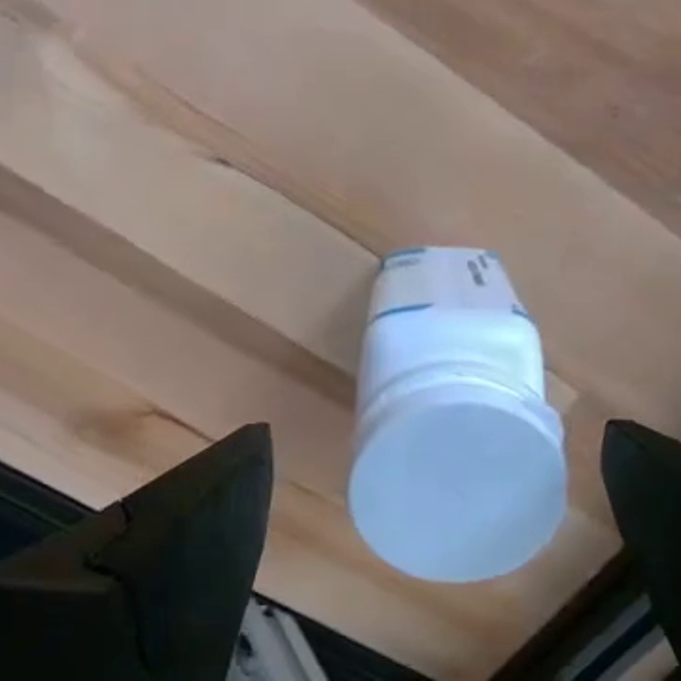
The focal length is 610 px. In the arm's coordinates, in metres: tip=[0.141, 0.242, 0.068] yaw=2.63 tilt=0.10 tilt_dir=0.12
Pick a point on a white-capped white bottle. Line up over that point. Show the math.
White-capped white bottle: at (454, 445)
Where the gripper would land: (446, 445)
Error right in the image ≈ 0.001 m
Error up in the image ≈ 0.004 m
Image right, in the arm's axes = (cos(yaw), sin(yaw)) = (cos(2.63), sin(2.63)) = (-0.872, 0.490)
Image up, in the arm's axes = (-sin(yaw), cos(yaw)) = (-0.490, -0.872)
Move = error right × image right + error up × image up = 0.001 × (-0.872, 0.490) + 0.004 × (-0.490, -0.872) = (-0.003, -0.003) m
New position = tip + move = (0.141, 0.242) + (-0.003, -0.003) = (0.138, 0.239) m
Length of the move = √((-0.003)² + (-0.003)²) = 0.004 m
Lined up before the move (within 0.02 m)? 0.004 < 0.02, so yes
